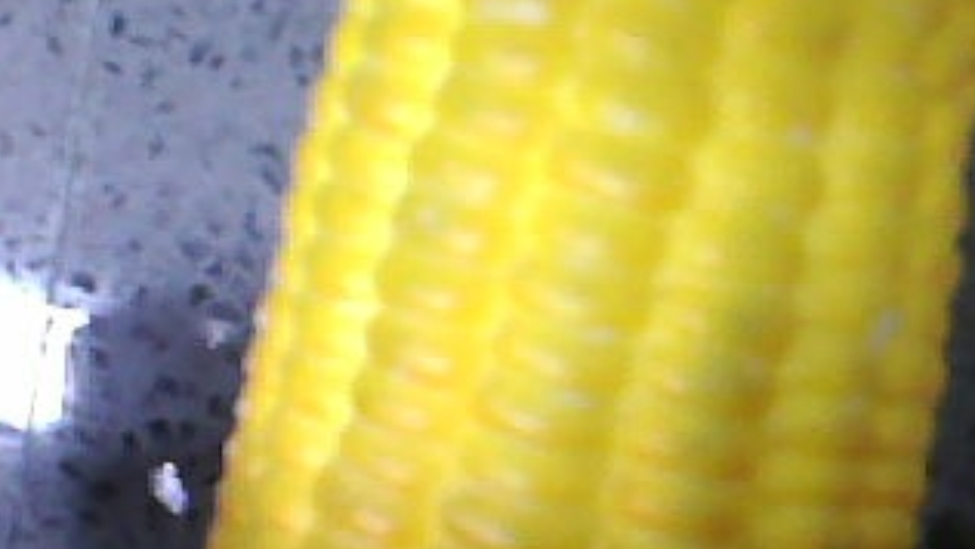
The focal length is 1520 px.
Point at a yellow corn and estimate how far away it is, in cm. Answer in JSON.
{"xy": [563, 538], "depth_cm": 9.2}
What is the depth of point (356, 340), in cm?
9.6
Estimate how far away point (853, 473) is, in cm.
9.6
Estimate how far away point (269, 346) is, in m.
0.105
